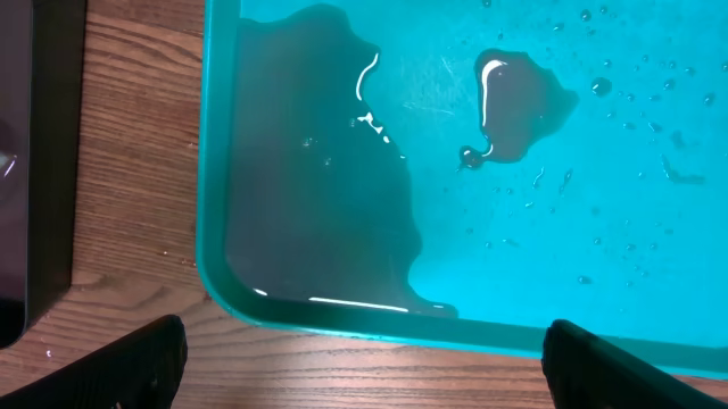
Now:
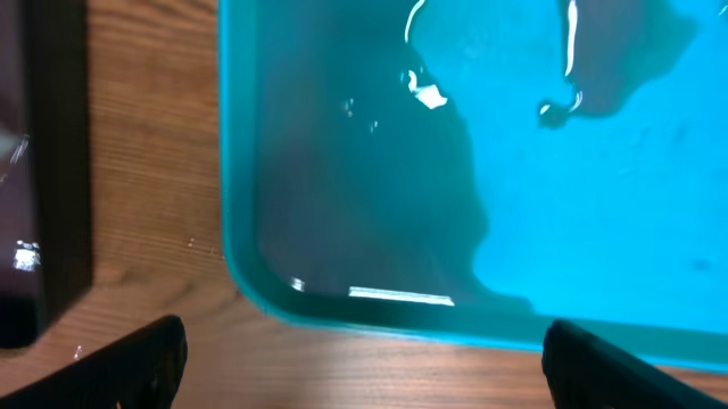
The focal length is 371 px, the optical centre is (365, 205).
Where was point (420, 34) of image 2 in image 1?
[369, 90]
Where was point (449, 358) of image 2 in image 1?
[388, 354]
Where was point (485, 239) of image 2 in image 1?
[418, 255]
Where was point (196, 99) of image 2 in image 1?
[178, 128]
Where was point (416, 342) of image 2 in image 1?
[361, 341]
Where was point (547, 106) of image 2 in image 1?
[468, 151]
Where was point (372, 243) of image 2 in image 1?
[325, 256]
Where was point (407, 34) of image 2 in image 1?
[358, 89]
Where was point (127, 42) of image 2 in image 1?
[120, 77]
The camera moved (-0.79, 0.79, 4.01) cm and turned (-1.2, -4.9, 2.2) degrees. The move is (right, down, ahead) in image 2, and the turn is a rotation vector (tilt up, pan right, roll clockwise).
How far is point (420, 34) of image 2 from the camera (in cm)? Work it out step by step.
In image 1: (369, 90)
Lens distortion: small
Without the rotation = (369, 90) rotated by (1.2, 4.9, -2.2) degrees = (396, 80)
Parallax in y = 80 - 34 = 46 px
Pixels from centre = 80 - 205 = -125 px
Depth = (focal length * move down - pixels from centre * move ahead) / parallax = (371 * 0.79 - (-125) * 4.01) / 46 = (293.09 - (-501.25)) / 46 = 794.34 / 46 = 17.3 cm
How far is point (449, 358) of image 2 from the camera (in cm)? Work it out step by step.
In image 1: (388, 354)
Lens distortion: small
Without the rotation = (388, 354) rotated by (1.2, 4.9, -2.2) degrees = (425, 345)
Parallax in x = 425 - 449 = -24 px
Pixels from centre = 425 - 365 = 60 px
Depth = (focal length * move right - pixels from centre * move ahead) / parallax = (371 * (-0.79) - 60 * 4.01) / (-24) = (-293.09 - 240.6) / (-24) = -533.69 / (-24) = 22.2 cm
